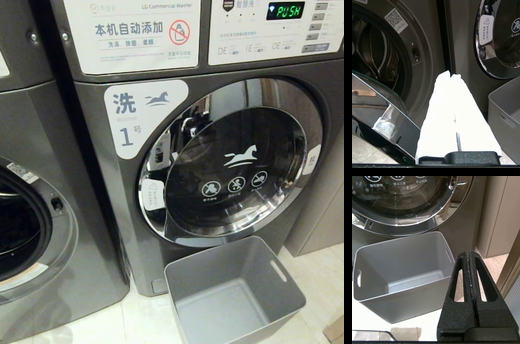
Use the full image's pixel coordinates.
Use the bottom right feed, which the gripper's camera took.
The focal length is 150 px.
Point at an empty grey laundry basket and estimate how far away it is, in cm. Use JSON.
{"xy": [403, 278], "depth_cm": 83.7}
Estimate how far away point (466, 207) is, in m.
0.645
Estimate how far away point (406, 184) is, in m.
0.506
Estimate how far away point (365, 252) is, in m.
0.628
